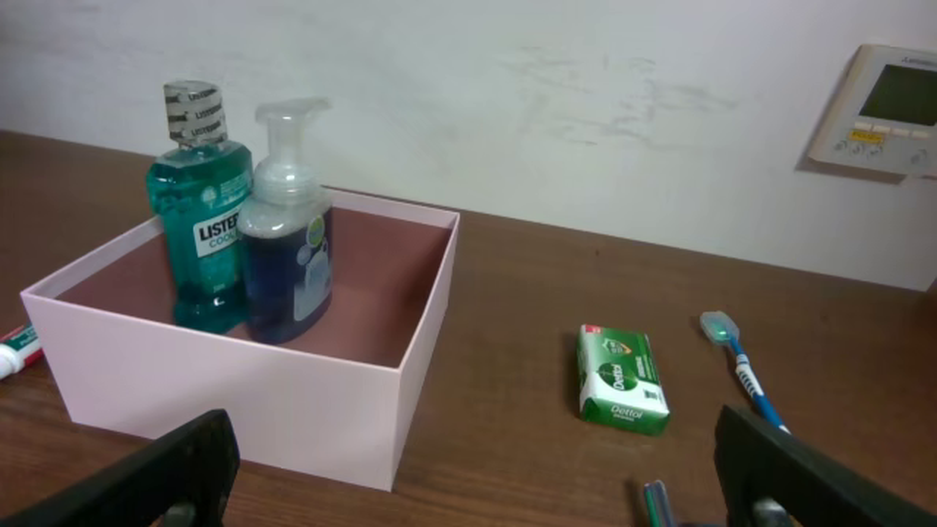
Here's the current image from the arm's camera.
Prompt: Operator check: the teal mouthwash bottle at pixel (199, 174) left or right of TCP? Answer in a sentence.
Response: Aligning the TCP with the teal mouthwash bottle at pixel (199, 174) requires a shift to the left.

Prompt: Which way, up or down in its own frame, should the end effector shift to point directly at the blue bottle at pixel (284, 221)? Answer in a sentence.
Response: In the gripper frame, the vertical direction toward the blue bottle at pixel (284, 221) is down.

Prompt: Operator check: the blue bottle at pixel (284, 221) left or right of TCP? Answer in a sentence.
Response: Aligning the TCP with the blue bottle at pixel (284, 221) requires a shift to the left.

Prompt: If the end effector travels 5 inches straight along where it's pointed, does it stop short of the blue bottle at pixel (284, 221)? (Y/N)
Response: Y

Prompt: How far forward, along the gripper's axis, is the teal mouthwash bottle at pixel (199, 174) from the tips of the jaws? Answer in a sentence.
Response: To be level with the teal mouthwash bottle at pixel (199, 174), the gripper must still advance 21.2 centimeters.

